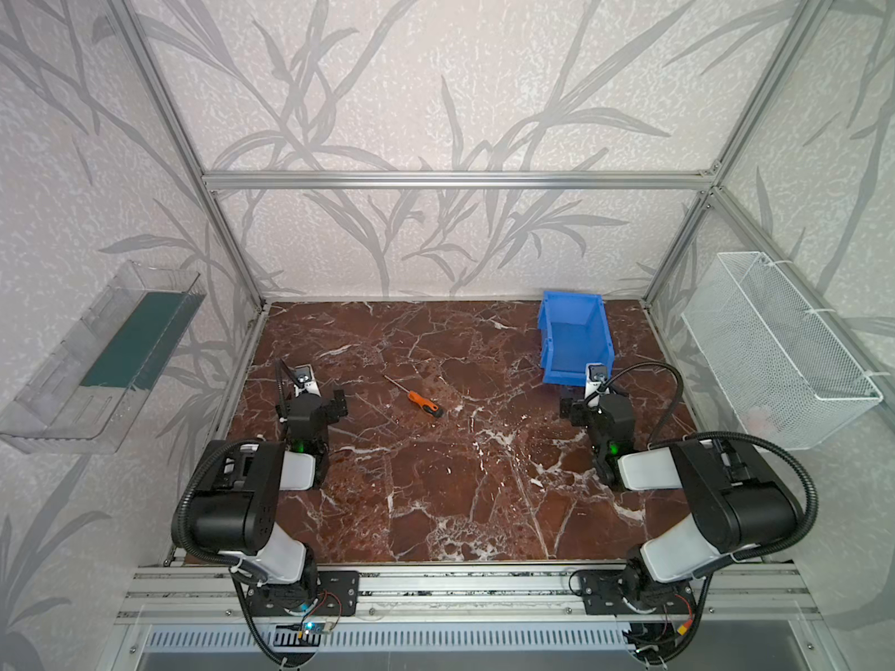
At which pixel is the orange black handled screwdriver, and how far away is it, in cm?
(426, 405), 98.1 cm
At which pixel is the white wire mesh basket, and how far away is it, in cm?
(783, 375), 65.6 cm
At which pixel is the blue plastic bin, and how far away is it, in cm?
(574, 334), 114.8 cm
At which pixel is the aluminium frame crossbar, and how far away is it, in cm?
(699, 180), 96.0 cm
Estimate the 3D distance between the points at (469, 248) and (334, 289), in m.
0.429
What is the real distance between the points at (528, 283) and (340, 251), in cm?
56.4
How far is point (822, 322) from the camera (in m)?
0.690
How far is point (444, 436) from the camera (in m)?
0.958
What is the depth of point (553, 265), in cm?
120.0
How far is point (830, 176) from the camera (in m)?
0.716
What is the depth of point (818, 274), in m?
0.741
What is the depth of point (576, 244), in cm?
114.0
